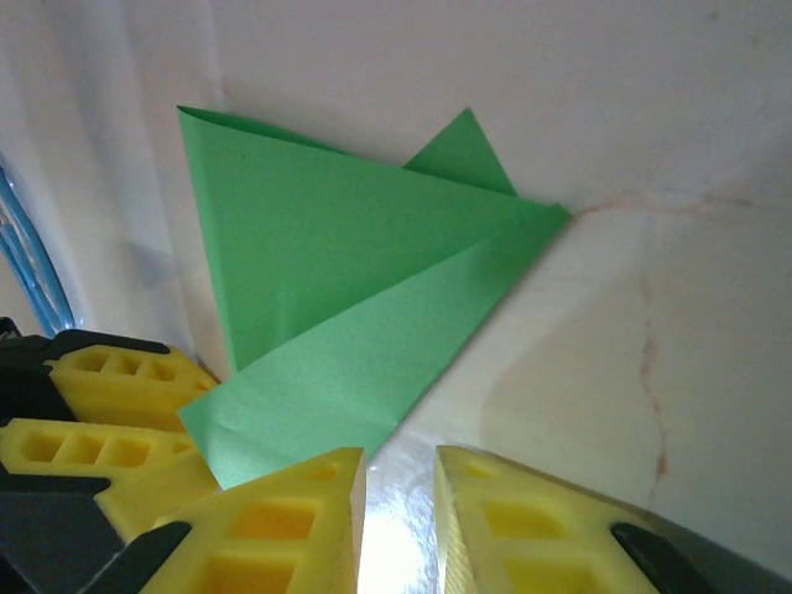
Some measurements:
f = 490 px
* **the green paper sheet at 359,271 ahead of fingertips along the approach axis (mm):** 15
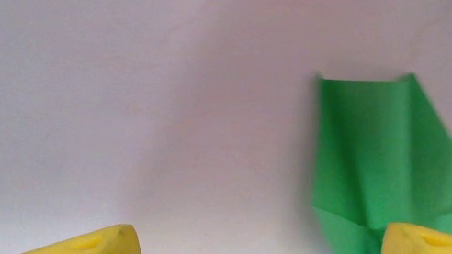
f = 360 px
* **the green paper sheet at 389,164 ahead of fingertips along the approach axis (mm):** 122
